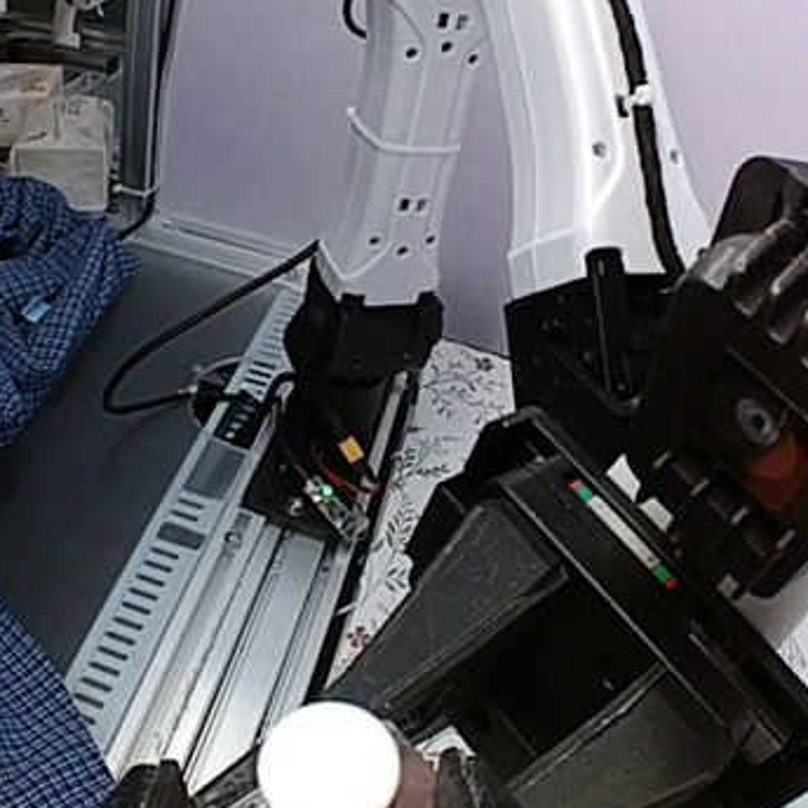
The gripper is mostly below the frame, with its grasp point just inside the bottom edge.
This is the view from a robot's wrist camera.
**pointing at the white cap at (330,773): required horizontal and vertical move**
0.2 centimetres to the right and 1.5 centimetres up

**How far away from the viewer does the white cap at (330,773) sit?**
around 8.0 centimetres

